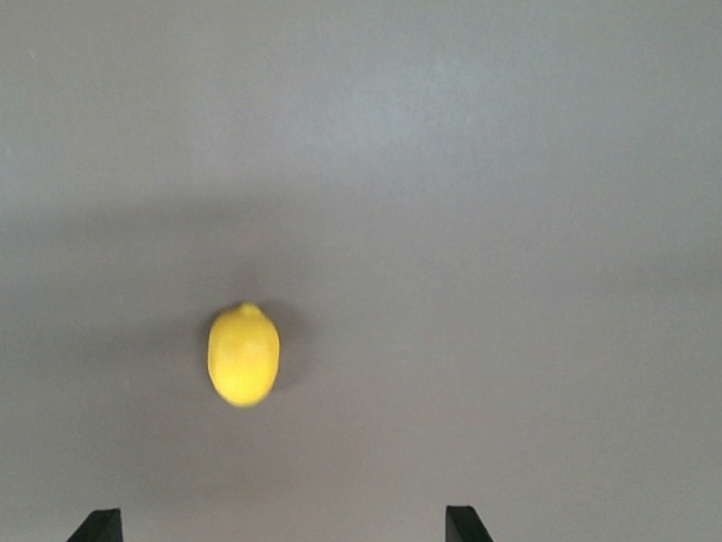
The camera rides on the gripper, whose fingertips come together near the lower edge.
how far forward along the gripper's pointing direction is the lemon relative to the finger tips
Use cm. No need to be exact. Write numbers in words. Thirty centimetres
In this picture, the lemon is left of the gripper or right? Left
